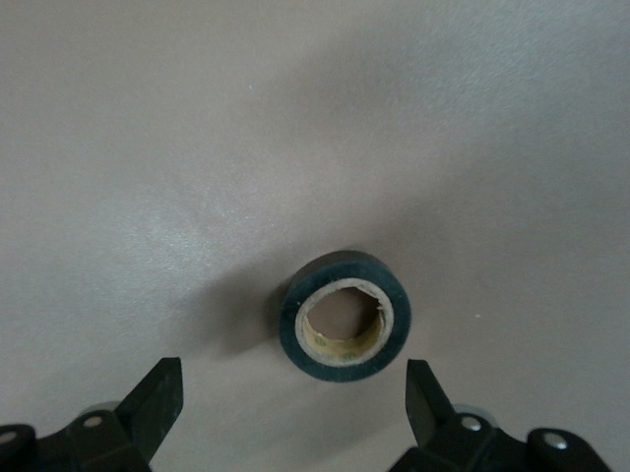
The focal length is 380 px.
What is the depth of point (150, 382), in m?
0.129
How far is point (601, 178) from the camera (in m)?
0.156
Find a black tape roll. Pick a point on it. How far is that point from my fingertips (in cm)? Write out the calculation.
Where the fingertips would meet: pixel (294, 384), depth: about 16.4 cm
Black tape roll: pixel (329, 359), depth: about 15.7 cm
Forward = object depth - fingertip depth = 15.7 - 16.4 = -0.7 cm
Right of the fingertips: about 1.5 cm
Down from the fingertips: about -1.3 cm
Total distance = sqrt(forward^2 + right^2 + down^2) = sqrt((-0.7)^2 + 1.5^2 + (-1.3)^2) = 2.1 cm
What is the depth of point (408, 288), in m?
0.167
